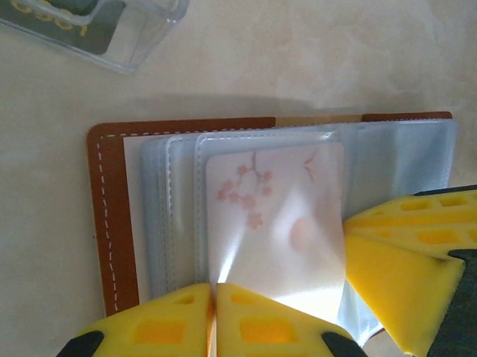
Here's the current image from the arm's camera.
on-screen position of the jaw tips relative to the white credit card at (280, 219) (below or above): Below.
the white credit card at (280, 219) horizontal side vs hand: Right.
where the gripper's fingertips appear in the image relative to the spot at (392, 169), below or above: Below.
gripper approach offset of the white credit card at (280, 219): 15 millimeters.
